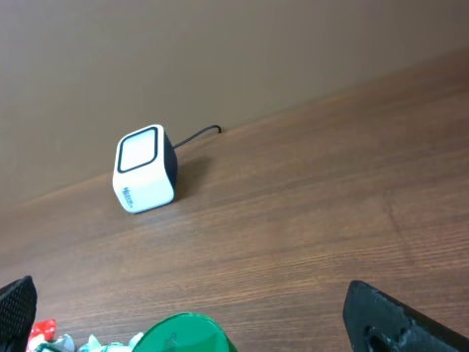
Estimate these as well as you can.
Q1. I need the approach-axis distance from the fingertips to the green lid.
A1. About 0.060 meters.

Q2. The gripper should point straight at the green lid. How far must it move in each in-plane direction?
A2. Left: 0.002 meters, down: 0.091 meters.

